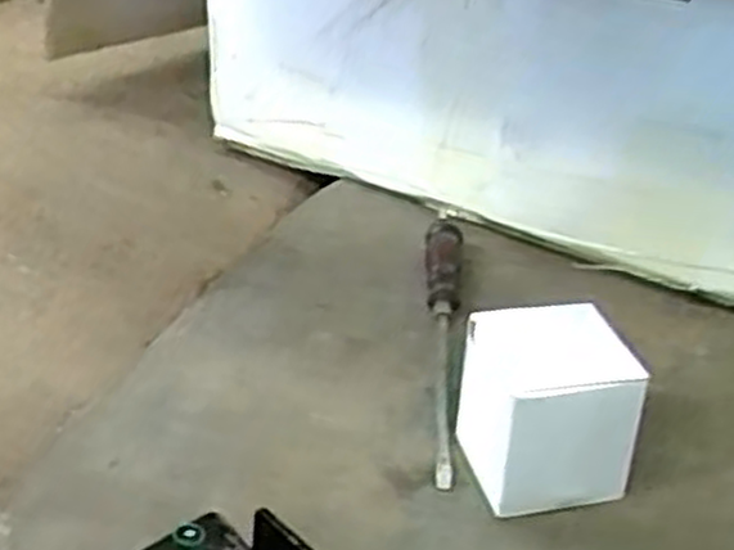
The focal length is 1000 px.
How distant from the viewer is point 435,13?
71.9 centimetres

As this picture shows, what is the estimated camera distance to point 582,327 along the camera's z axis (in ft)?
1.644

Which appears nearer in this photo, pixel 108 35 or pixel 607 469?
pixel 607 469

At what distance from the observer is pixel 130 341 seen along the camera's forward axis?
2.129 ft

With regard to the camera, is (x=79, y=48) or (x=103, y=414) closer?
(x=103, y=414)

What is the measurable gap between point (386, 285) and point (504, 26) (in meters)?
0.198

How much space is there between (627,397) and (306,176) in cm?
45.5

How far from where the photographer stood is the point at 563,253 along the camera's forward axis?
0.718 meters

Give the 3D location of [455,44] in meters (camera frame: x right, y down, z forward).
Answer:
(0.064, -0.167, 0.730)

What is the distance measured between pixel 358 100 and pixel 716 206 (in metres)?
0.290

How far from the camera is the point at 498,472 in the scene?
1.588 feet

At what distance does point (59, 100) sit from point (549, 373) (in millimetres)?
743

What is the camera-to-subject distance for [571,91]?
69.6 centimetres

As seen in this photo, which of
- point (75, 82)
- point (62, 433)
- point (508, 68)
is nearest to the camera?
point (62, 433)

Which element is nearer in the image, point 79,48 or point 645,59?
point 645,59

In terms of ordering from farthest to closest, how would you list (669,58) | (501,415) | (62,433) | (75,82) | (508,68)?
(75,82) > (508,68) > (669,58) > (62,433) > (501,415)

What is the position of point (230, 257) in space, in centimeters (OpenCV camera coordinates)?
(-10.0, -1.3, 73.5)

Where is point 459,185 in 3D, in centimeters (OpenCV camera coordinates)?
(7.0, -6.7, 75.8)

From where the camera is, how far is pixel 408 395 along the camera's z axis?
0.578 metres

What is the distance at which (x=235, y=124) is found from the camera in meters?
0.912

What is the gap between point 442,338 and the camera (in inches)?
24.64

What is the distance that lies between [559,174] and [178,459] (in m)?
0.354

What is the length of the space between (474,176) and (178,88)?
1.518 ft
